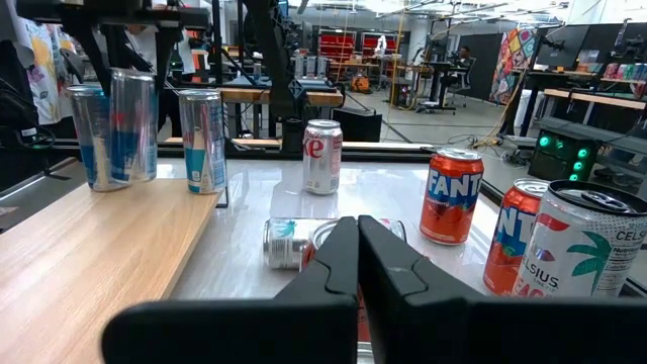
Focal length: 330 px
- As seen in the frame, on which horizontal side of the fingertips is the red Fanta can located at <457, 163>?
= right
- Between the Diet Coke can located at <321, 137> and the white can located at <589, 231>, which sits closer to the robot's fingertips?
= white can
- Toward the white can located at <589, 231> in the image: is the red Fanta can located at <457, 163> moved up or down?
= down
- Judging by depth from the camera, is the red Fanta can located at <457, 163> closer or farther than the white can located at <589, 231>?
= farther
